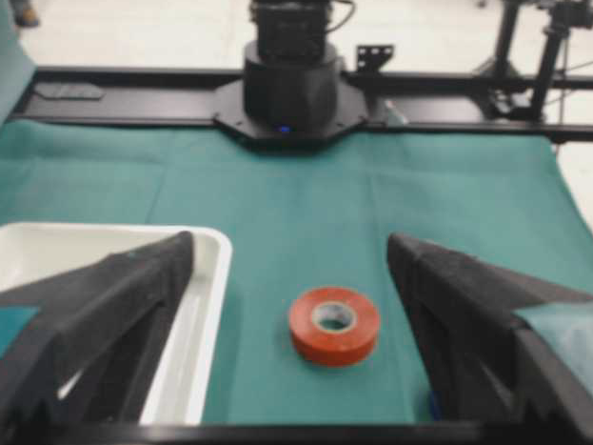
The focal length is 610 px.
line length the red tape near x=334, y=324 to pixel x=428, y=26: 307.2 cm.
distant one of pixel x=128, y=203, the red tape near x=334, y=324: Pixel x=128, y=203.
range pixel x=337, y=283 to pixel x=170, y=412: 19.6 cm.
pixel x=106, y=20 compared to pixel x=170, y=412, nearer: Pixel x=170, y=412.
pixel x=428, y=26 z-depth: 328.6 cm.
